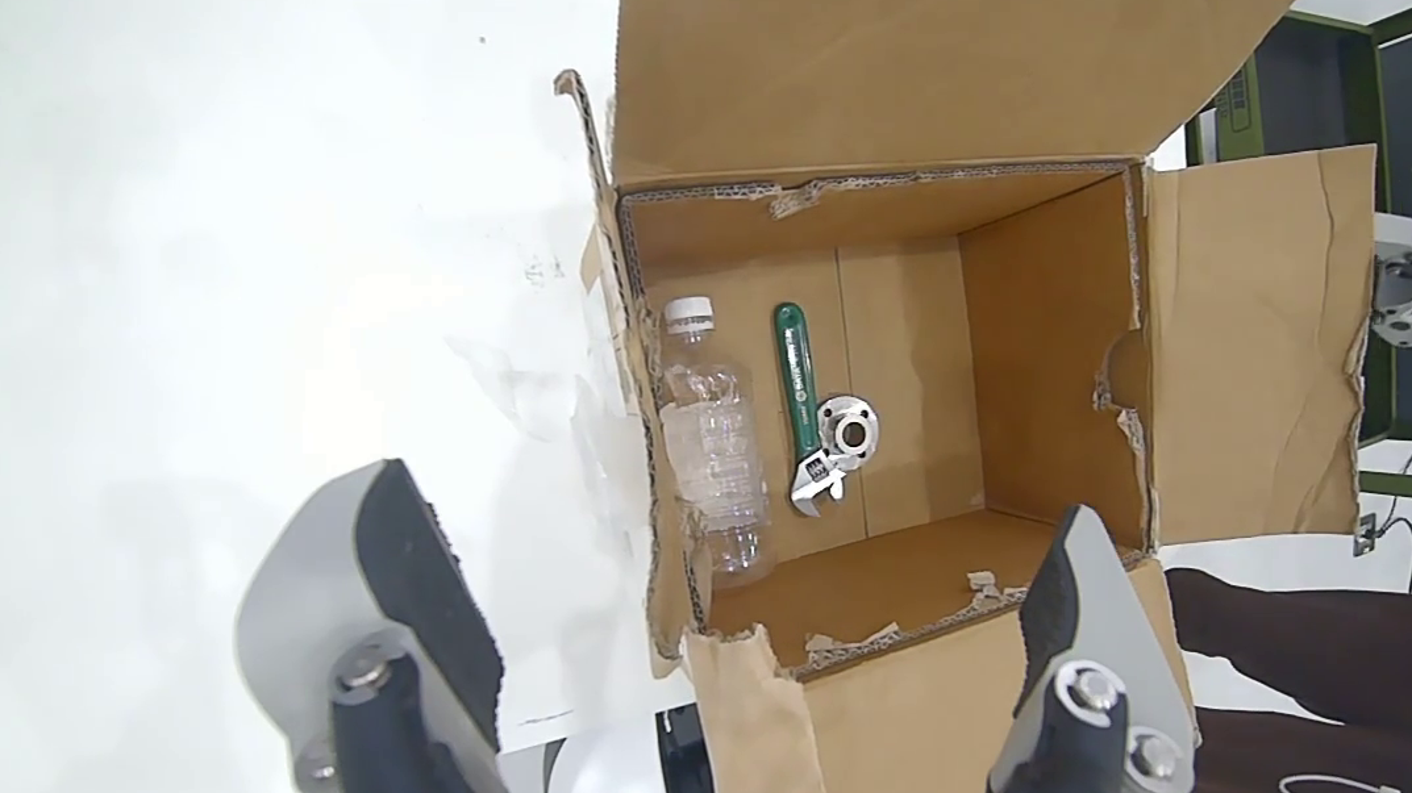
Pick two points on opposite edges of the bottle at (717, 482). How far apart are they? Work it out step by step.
Physical size ~ 18.8 cm
Opposite edges: (688, 298), (734, 585)
Size in pixels = sqrt((734 - 688)**2 + (585 - 298)**2) = 291 px
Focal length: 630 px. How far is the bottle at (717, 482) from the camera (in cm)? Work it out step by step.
Depth = focal length * physical size / size in pixels = 630 * 18.8 / 291 = 40.7 cm
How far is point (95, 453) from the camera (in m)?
0.329
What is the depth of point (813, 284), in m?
0.455
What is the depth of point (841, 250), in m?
0.458
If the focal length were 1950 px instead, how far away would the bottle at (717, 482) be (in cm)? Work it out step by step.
Depth = focal length * physical size / size in pixels = 1950 * 18.8 / 291 = 126.0 cm
